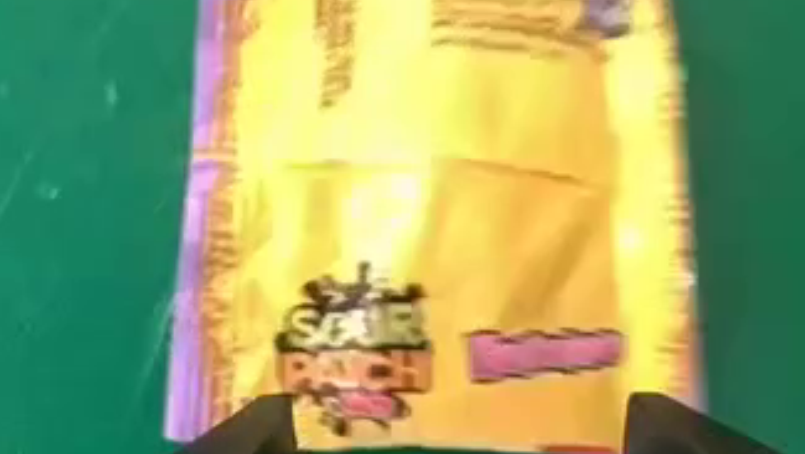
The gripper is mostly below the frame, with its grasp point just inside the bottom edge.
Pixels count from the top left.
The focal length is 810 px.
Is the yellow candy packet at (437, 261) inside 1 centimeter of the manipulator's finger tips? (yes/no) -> No
